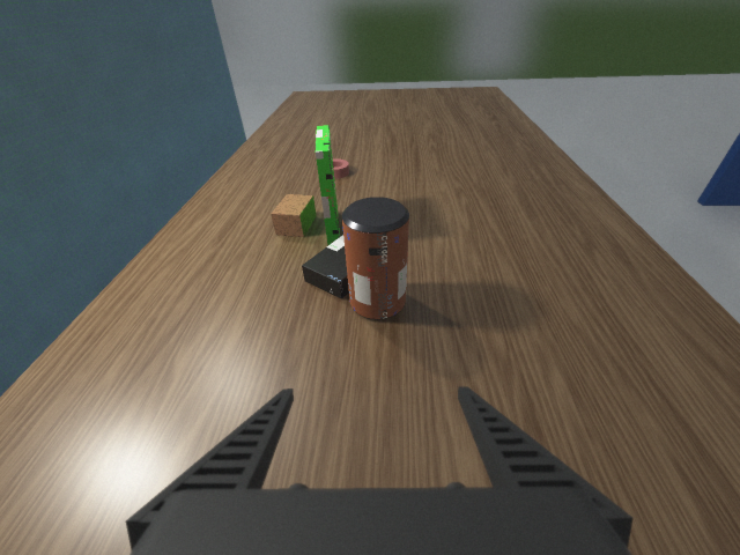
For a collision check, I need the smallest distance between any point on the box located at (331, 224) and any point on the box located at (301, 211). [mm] about 18 millimetres
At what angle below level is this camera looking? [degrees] about 40°
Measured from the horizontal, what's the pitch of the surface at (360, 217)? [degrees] about 1°
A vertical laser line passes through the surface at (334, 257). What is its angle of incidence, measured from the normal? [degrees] about 0°
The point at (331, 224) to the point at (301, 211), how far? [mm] about 64 millimetres
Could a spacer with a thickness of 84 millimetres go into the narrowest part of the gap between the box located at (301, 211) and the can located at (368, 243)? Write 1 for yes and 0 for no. 1
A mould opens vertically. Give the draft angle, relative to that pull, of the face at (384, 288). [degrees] about 0°
